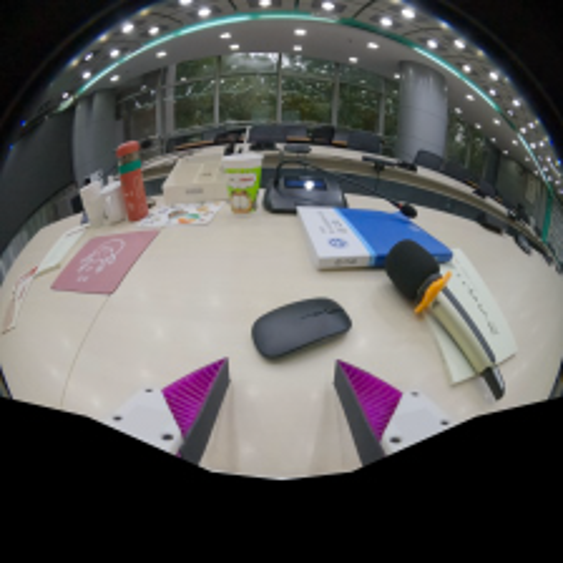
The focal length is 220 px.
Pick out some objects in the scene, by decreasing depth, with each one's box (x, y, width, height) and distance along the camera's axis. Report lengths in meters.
black conference device: [251, 138, 25, 13]; 1.459 m
black conference device: [362, 156, 55, 15]; 1.367 m
beige box: [163, 153, 66, 53]; 0.548 m
black conference device: [264, 158, 83, 56]; 0.502 m
colorful sticker sheet: [138, 201, 86, 28]; 0.493 m
white mug: [101, 181, 25, 43]; 0.443 m
green and white carton: [221, 151, 43, 65]; 0.401 m
red bottle: [116, 141, 32, 80]; 0.379 m
blue and white book: [297, 206, 155, 63]; 0.363 m
microphone with black foam: [385, 239, 120, 161]; 0.251 m
black computer mouse: [251, 299, 101, 60]; 0.221 m

